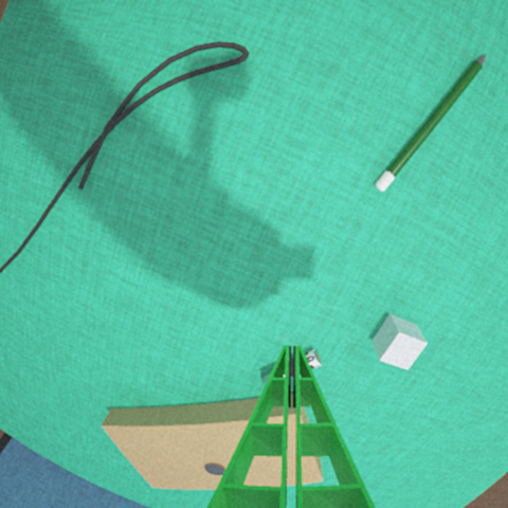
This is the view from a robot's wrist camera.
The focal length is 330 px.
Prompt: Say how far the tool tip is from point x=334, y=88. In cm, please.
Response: Roughly 16.6 centimetres

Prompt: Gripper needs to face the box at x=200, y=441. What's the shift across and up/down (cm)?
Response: Left 8.4 centimetres, then down 14.4 centimetres

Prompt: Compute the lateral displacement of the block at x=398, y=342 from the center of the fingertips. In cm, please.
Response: Right 7.8 centimetres

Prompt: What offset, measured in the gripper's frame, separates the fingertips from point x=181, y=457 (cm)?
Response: Left 11.0 centimetres, then down 17.6 centimetres, then forward 5.3 centimetres

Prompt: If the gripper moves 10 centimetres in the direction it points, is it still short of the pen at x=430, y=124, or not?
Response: No

